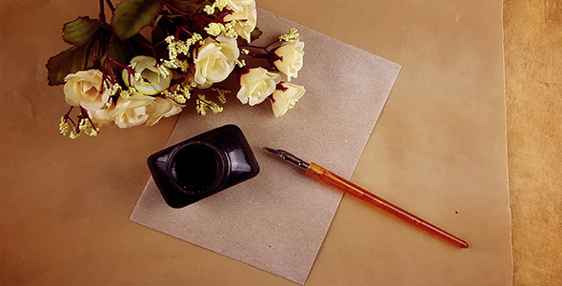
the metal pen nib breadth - 0.6cm.
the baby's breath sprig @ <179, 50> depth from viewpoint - 37.7cm.
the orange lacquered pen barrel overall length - 13.3cm.
